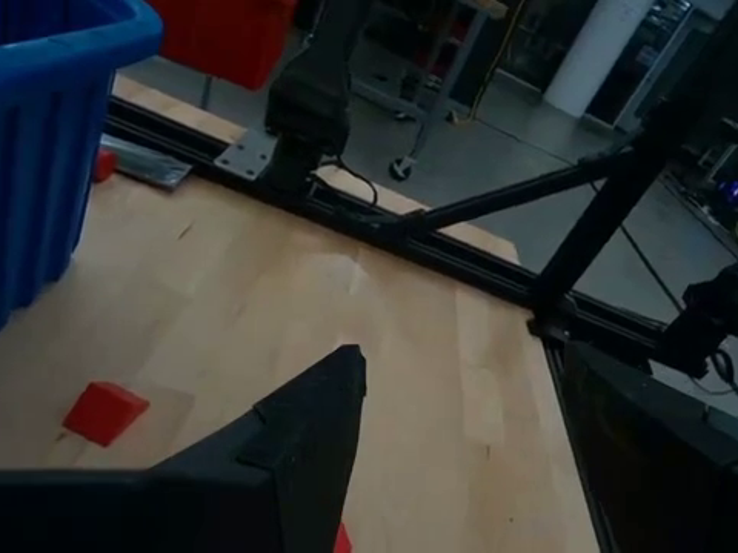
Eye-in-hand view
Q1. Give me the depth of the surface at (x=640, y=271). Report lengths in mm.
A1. 3161

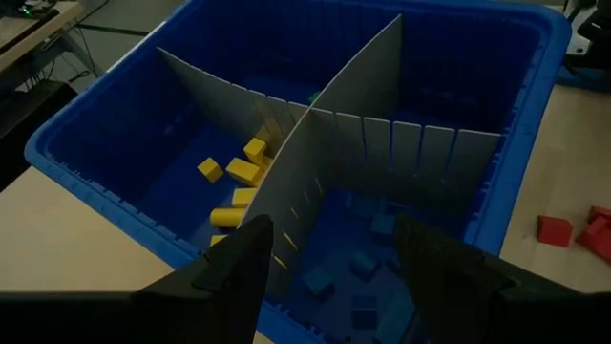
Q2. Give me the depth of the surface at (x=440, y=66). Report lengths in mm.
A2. 447

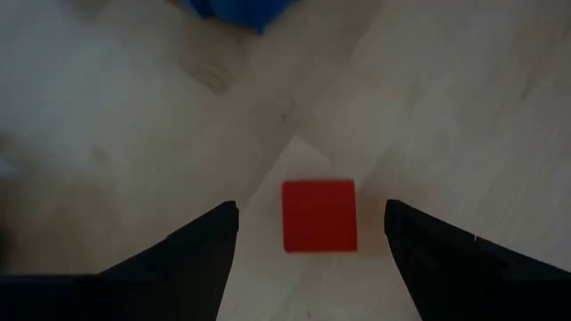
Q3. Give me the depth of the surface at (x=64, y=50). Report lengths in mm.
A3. 159

